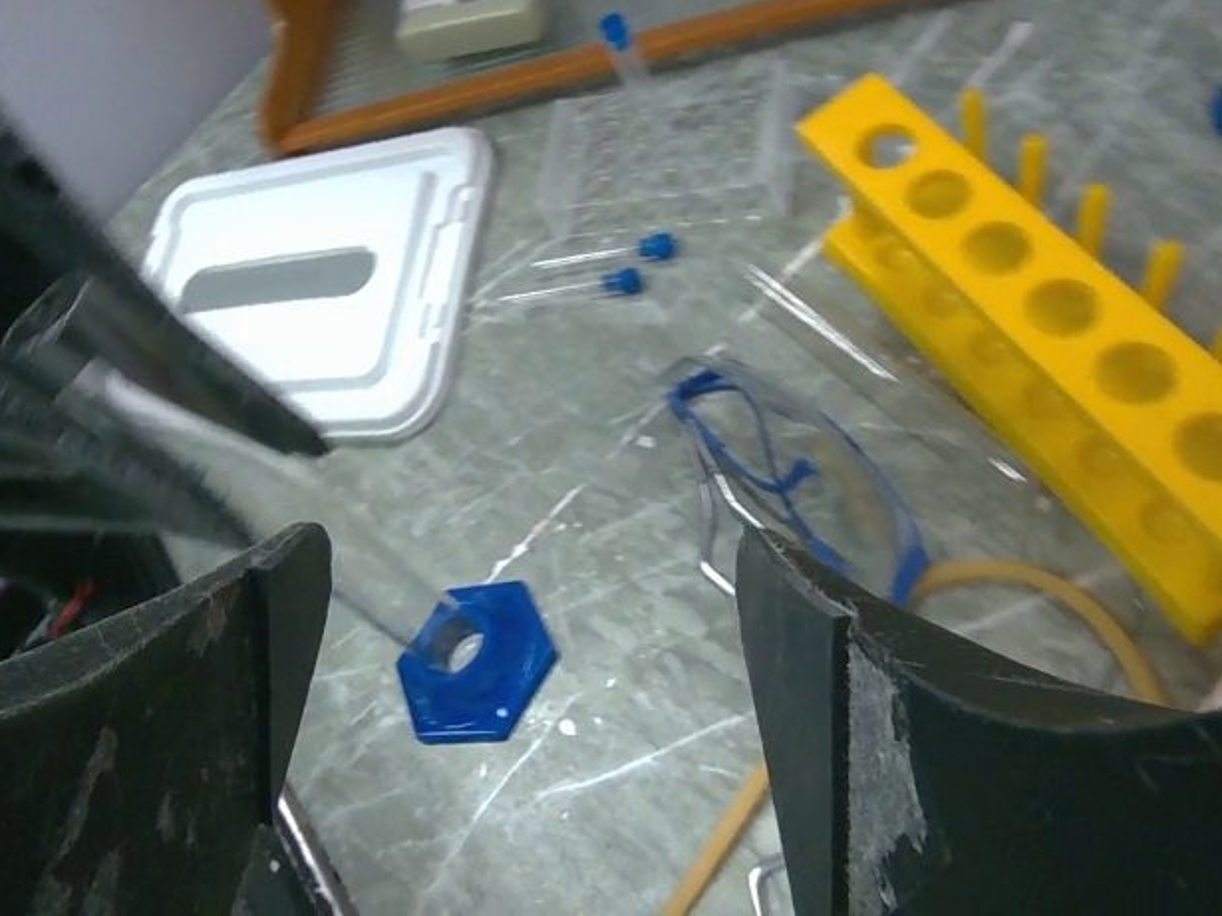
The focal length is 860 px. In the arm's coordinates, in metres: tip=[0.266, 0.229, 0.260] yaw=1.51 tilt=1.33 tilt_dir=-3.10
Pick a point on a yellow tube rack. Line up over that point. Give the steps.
Yellow tube rack: pixel (1197, 477)
Spot straight below the gripper: (787, 716)
Error right in the picture ≈ 0.141 m
Error up in the picture ≈ 0.050 m
Picture right, in the arm's axes = (cos(yaw), sin(yaw)) = (cos(1.51), sin(1.51)) = (0.061, 0.998)
Picture up, in the arm's axes = (-sin(yaw), cos(yaw)) = (-0.998, 0.061)
Move = error right · picture right + error up · picture up = 0.141 · (0.061, 0.998) + 0.050 · (-0.998, 0.061) = (-0.041, 0.144) m
New position = tip + move = (0.266, 0.229) + (-0.041, 0.144) = (0.225, 0.373) m
Length of the move = √((-0.041)² + 0.144²) = 0.150 m
Lined up already (within 0.02 m)? 0.150 ≥ 0.02, so no
